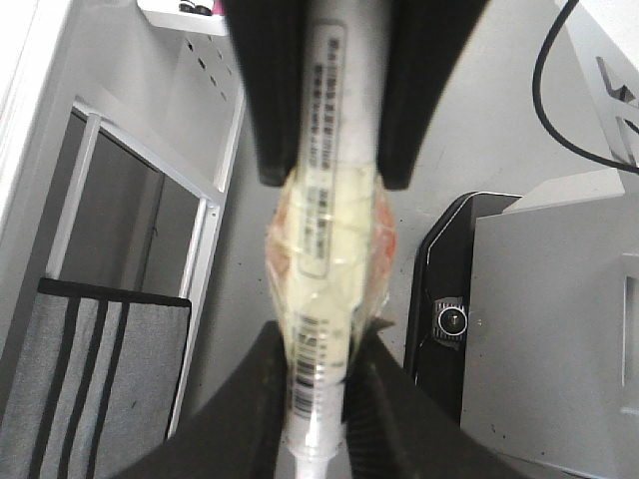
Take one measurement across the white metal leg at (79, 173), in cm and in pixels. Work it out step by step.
True size: about 12.9 cm
Edges: (51, 276), (95, 115)
Size in pixels = sqrt((95 - 51)^2 + (276 - 115)^2) = 167 px
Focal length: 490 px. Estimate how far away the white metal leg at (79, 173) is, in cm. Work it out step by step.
Distance = focal length * true size / size in pixels = 490 * 12.9 / 167 = 37.9 cm
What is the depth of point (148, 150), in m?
0.474
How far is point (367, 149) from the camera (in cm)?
7.9
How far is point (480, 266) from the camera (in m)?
0.810
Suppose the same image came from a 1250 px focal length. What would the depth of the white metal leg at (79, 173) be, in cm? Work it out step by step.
Distance = focal length * true size / size in pixels = 1250 * 12.9 / 167 = 96.6 cm
